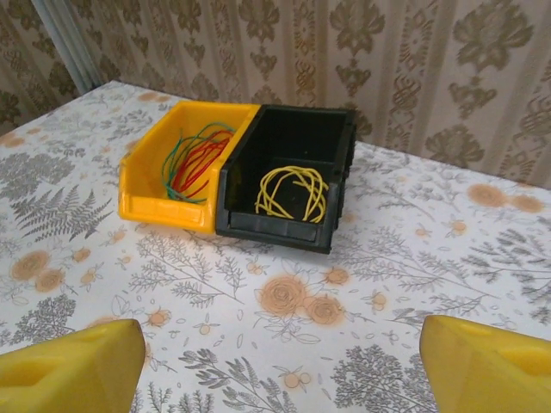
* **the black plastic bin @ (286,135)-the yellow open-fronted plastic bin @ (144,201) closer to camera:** yellow open-fronted plastic bin
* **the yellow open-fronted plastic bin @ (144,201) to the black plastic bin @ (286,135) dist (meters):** 0.197
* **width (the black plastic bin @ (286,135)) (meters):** 0.124
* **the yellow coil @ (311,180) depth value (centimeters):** 42.1
